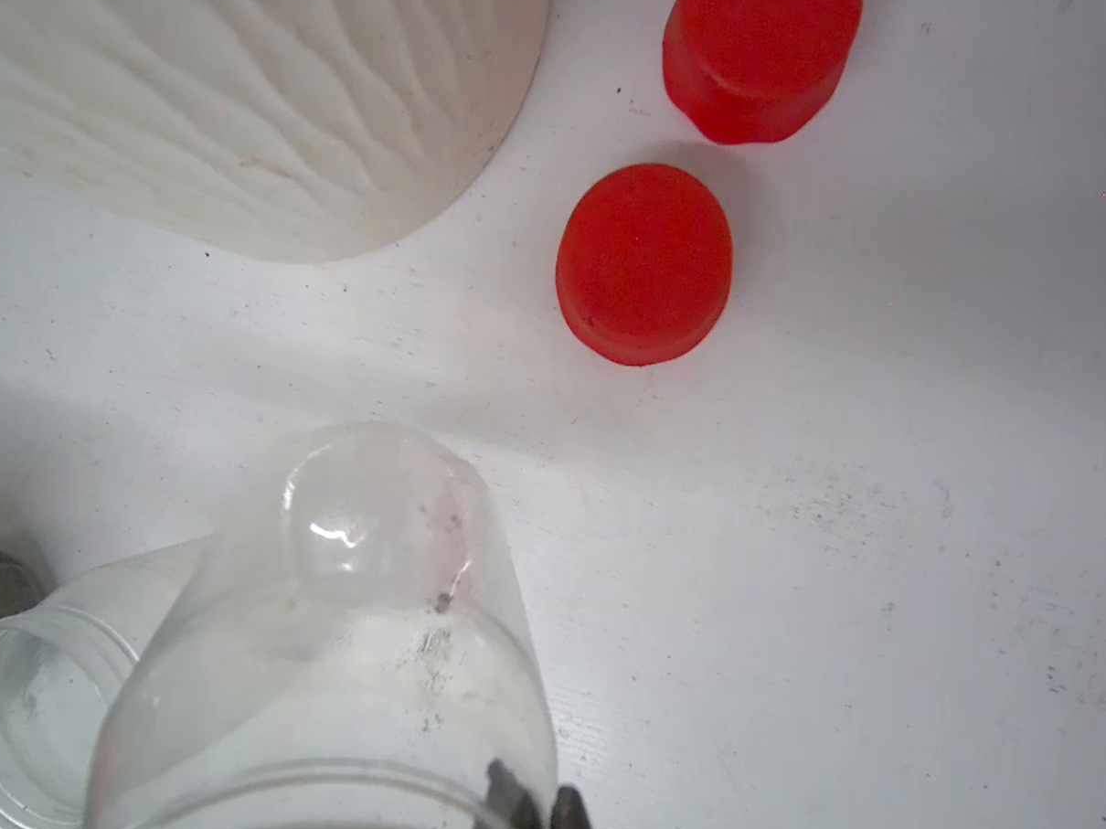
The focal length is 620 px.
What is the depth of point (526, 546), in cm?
27.4
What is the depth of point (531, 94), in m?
0.262
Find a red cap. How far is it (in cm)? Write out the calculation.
Position in the image: (767, 12)
Opposite edges: (664, 35), (855, 35)
Size in the image = 855 - 664 = 191 px
Real size ≈ 6.7 cm
Depth = focal length * real size / size in the image = 620 * 6.7 / 191 = 21.7 cm
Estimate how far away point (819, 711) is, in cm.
26.5
